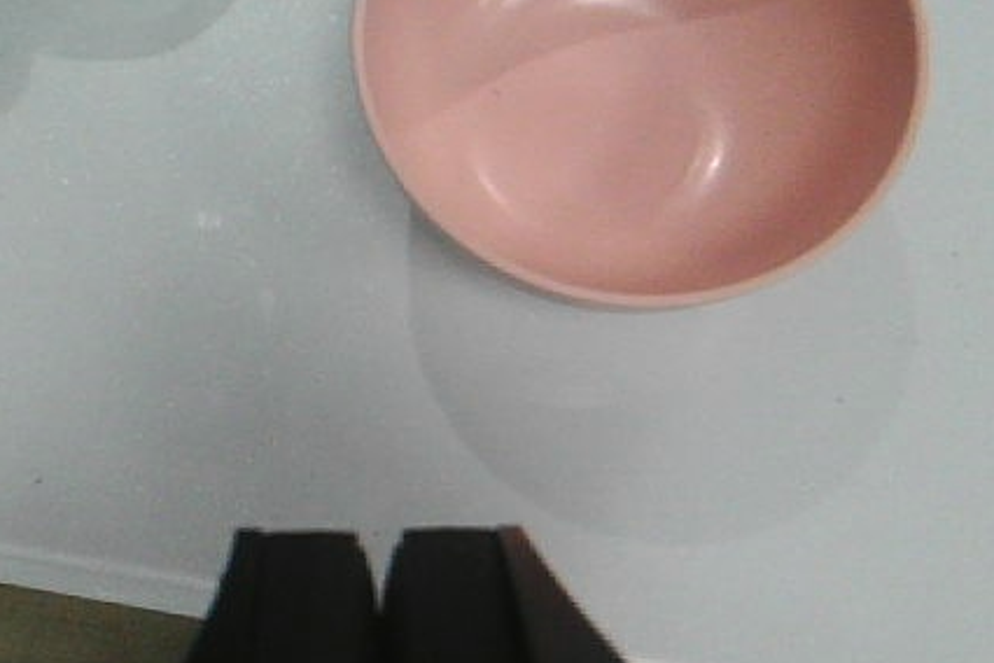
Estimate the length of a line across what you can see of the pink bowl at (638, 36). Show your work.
Real span ≈ 13.4 cm
Opposite edges: (355, 50), (922, 50)
Span in the image = 922 - 355 = 567 px
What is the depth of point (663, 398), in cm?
31.3
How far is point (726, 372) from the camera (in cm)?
31.4
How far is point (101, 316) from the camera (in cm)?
32.4
